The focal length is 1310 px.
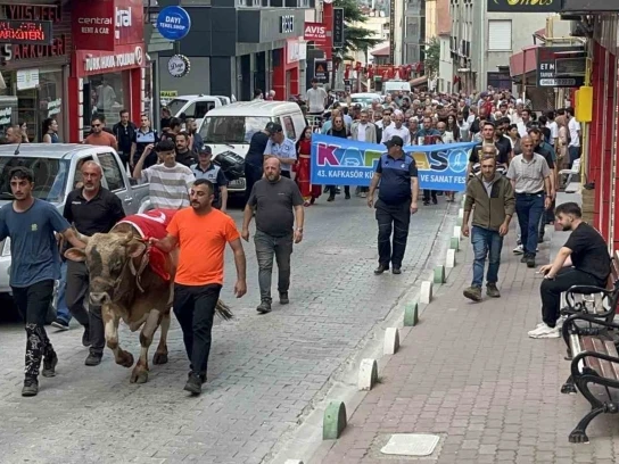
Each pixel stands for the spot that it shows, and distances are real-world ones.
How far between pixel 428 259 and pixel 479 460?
1053 centimetres

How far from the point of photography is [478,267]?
15150mm

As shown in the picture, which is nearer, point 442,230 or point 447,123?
point 442,230

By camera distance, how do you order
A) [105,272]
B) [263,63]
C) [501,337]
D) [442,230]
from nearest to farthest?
[105,272] → [501,337] → [442,230] → [263,63]

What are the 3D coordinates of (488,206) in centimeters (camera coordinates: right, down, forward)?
(207, -30, 1514)

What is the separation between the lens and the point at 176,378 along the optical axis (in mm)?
11292

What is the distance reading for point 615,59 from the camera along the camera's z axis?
15.8 metres

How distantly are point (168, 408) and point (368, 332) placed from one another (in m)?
3.76

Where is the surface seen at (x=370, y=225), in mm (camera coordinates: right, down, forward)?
(1038, -107, 22342)

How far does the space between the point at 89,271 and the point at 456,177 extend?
49.9ft

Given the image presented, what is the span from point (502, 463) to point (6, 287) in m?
6.53

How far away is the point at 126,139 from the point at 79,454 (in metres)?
17.6

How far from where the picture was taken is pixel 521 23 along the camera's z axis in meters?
71.0

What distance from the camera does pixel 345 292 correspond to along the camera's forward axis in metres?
16.0

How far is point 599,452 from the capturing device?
28.1 ft

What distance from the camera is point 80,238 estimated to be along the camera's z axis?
11.0 m

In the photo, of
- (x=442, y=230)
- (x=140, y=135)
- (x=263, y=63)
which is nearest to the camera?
(x=442, y=230)

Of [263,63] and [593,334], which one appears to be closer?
[593,334]

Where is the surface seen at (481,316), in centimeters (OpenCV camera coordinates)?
(187, 92, 1422)

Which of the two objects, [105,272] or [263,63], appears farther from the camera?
[263,63]

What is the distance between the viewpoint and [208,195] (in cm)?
1076

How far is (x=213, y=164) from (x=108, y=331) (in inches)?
382

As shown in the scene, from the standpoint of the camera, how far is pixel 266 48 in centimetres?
5233
